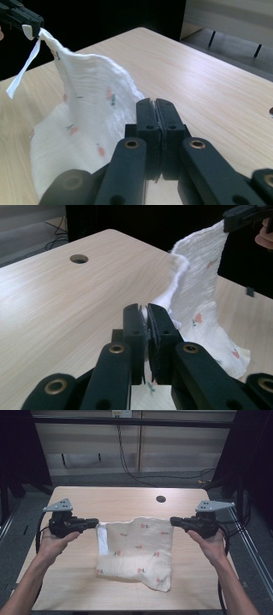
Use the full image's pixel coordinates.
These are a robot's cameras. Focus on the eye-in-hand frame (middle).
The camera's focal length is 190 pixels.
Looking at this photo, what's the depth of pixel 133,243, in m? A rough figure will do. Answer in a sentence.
The depth of pixel 133,243 is 0.62m.
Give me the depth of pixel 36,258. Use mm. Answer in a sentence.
Along the camera's viewing axis, pixel 36,258 is 459mm out.
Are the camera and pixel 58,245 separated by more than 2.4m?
no
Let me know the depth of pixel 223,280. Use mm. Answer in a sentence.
The range from the camera to pixel 223,280 is 559mm.
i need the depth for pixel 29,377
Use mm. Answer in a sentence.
From where the picture was taken, pixel 29,377 is about 252mm away.
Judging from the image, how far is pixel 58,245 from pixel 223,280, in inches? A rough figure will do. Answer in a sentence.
As the crow flies, pixel 58,245 to pixel 223,280 is 64in.
